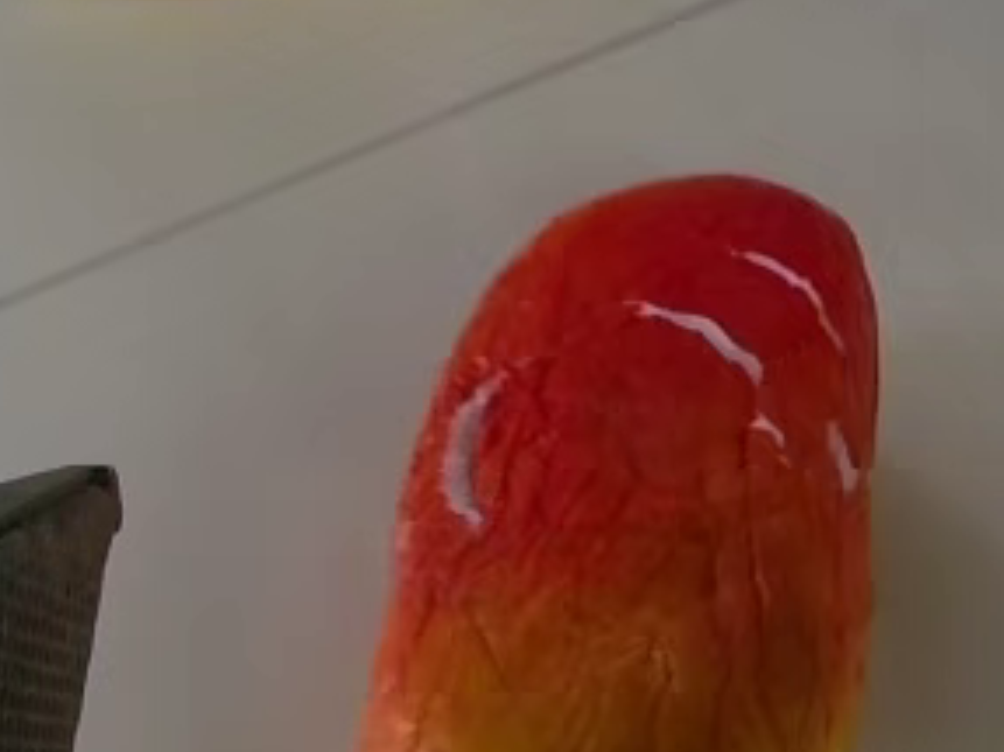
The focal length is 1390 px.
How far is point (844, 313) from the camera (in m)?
0.15
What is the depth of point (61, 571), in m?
0.09
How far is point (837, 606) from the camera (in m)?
0.13
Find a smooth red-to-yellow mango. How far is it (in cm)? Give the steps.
Pixel: (617, 673)
Edges: (380, 658), (848, 742)
Size in pixels = sqrt((848 - 380)**2 + (742 - 658)**2) = 475 px
True size ~ 4.3 cm
Distance = focal length * true size / size in pixels = 1390 * 4.3 / 475 = 12.6 cm
